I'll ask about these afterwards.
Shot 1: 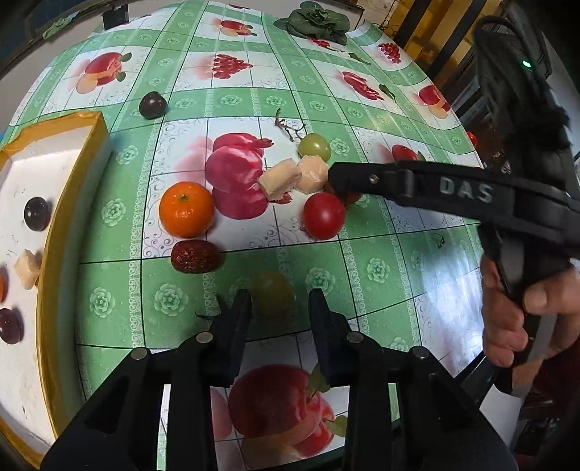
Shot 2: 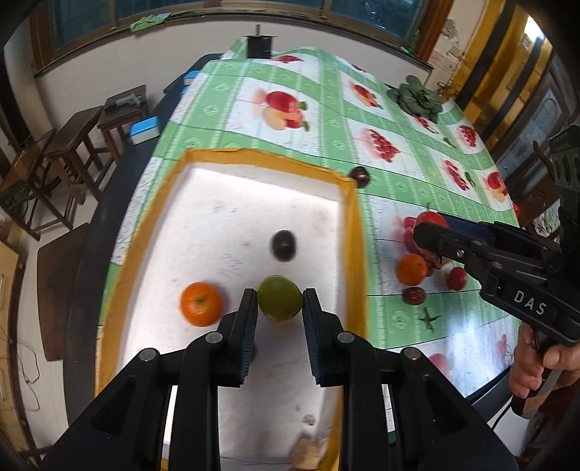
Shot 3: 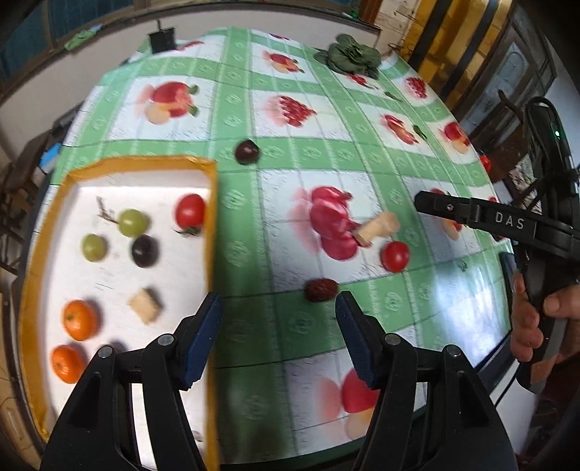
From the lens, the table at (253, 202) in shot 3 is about 0.223 m away.
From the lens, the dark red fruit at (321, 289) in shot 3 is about 0.177 m away.
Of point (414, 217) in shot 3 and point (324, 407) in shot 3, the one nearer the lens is point (324, 407) in shot 3.
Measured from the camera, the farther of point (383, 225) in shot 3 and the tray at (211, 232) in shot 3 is point (383, 225) in shot 3.
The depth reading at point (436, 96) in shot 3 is 0.383 m.
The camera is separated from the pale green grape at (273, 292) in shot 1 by 0.117 m.
